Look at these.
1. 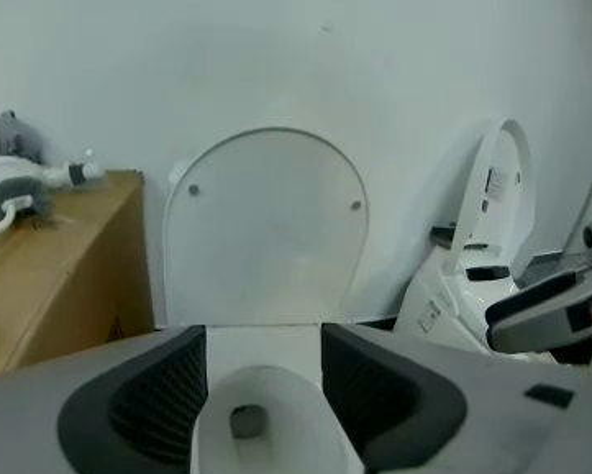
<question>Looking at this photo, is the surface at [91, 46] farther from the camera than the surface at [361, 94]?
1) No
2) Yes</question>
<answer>1</answer>
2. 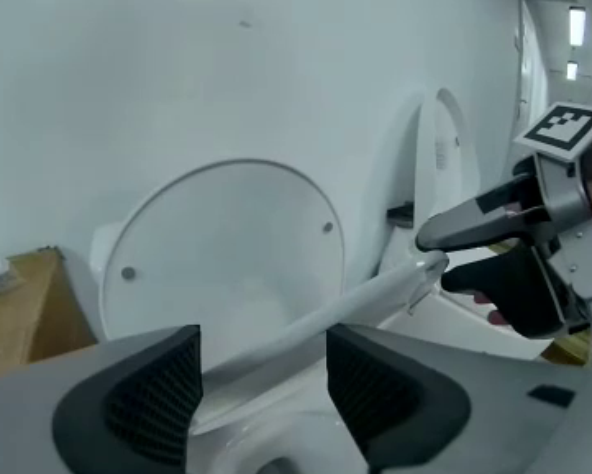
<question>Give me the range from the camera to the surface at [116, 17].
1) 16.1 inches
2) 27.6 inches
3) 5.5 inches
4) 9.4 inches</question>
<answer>4</answer>
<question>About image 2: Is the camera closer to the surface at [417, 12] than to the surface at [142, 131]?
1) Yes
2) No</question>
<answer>2</answer>
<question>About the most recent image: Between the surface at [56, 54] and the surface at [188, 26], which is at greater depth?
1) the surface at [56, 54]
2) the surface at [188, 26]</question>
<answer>2</answer>
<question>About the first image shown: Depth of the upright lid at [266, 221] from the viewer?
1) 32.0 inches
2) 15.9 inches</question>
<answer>2</answer>
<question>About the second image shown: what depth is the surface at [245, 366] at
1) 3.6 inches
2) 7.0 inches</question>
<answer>1</answer>
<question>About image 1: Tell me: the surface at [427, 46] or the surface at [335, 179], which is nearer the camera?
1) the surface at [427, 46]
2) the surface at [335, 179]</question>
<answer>2</answer>
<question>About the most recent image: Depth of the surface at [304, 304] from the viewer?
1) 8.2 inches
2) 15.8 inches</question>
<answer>2</answer>
